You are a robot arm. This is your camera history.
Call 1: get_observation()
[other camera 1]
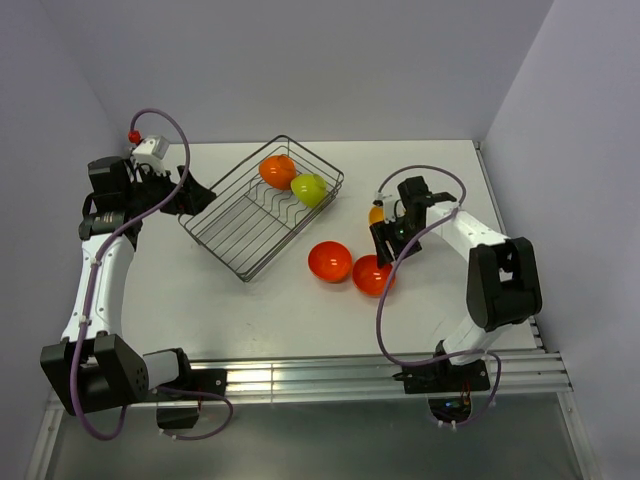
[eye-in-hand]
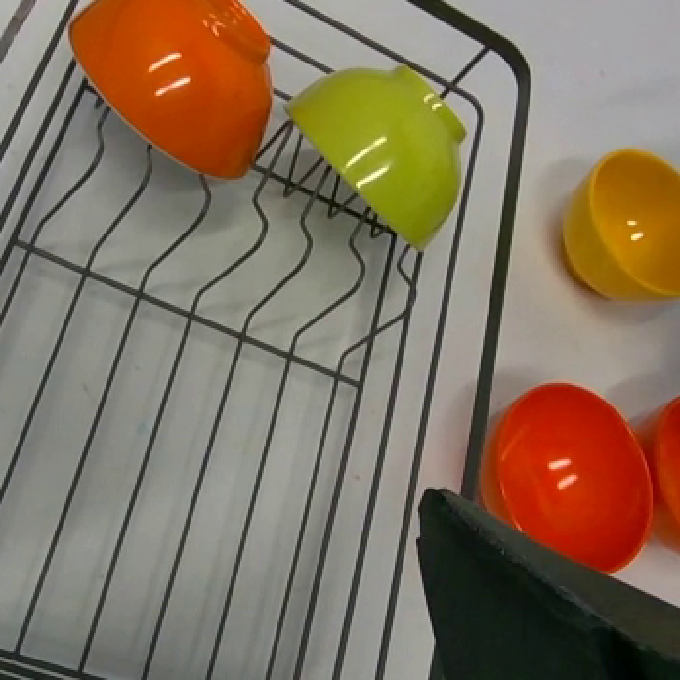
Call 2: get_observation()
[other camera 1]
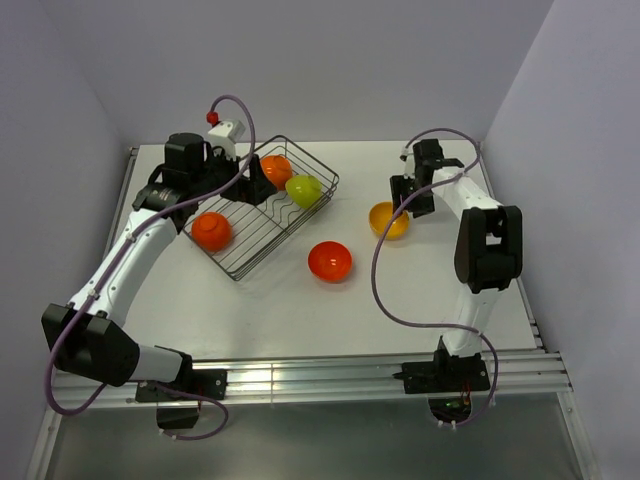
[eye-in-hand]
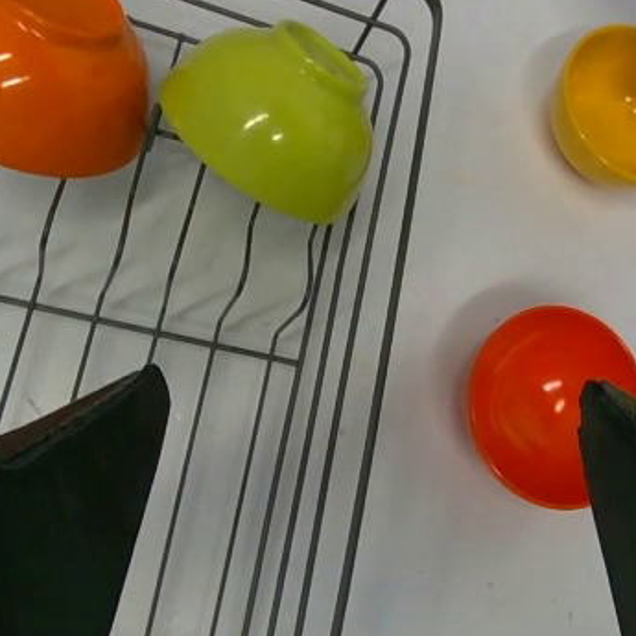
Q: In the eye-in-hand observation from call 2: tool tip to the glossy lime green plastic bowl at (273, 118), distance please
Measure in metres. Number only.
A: 0.21
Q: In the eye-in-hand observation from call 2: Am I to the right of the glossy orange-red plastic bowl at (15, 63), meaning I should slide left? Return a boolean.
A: true
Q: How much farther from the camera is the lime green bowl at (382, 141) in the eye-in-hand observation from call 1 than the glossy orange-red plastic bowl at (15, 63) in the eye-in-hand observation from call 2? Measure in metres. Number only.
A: 0.08
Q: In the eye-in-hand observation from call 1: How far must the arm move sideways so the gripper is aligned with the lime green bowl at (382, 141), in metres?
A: right 0.08
